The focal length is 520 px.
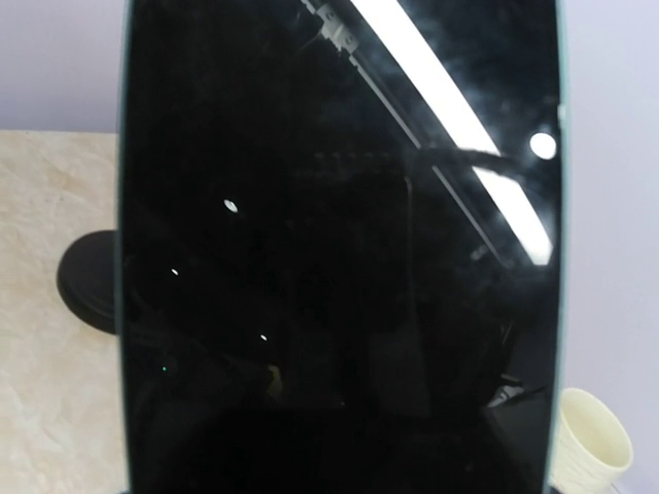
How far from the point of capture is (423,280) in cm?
7.8

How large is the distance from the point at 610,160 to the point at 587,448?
1.026 feet

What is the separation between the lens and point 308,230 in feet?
0.253

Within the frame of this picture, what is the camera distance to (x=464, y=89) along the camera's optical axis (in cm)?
7.8

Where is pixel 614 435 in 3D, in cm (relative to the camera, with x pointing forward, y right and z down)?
(44.3, 27.4, 17.8)

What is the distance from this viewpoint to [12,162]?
0.476m

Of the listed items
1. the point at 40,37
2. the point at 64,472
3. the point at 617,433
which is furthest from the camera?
the point at 40,37

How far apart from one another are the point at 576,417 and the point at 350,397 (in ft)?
1.555

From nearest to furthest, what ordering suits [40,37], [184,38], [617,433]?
[184,38]
[617,433]
[40,37]

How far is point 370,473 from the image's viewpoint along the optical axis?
7.9 cm

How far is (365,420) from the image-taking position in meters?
0.078

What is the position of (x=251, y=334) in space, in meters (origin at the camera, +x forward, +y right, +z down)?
(0.077, -0.011, 0.013)

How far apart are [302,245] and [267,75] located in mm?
26

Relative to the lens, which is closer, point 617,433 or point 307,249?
point 307,249

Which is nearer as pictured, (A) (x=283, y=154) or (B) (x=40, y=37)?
(A) (x=283, y=154)

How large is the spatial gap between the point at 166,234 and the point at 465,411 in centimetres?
5.3

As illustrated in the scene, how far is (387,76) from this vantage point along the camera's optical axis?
77mm

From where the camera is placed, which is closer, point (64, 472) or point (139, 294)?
point (139, 294)

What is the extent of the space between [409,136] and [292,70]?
20mm

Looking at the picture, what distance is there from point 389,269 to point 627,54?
59.1cm

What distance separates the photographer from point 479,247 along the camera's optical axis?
0.078 metres

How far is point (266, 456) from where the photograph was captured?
0.079 m

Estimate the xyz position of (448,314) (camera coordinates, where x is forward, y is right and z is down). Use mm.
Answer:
(78, 19, 10)
